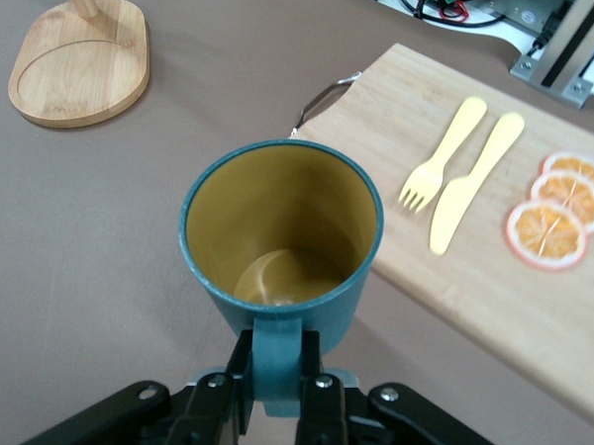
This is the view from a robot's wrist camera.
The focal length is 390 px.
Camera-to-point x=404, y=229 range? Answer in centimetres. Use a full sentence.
The estimated depth of point x=404, y=229 from the camera is 29.6 centimeters.
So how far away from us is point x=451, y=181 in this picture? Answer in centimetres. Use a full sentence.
From the lens, point x=451, y=181 is about 31.4 centimeters away.
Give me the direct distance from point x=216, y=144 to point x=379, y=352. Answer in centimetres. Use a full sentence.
The straight-line distance between point x=216, y=144 and point x=379, y=352 is 23.2 centimeters.
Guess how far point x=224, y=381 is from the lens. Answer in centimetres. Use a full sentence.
The distance between the camera and point x=224, y=381 comes out to 11.9 centimeters.
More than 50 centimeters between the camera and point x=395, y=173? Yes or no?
No.
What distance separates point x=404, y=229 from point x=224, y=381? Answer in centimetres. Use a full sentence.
The distance separating point x=404, y=229 and point x=224, y=381 is roughly 21.1 centimeters.
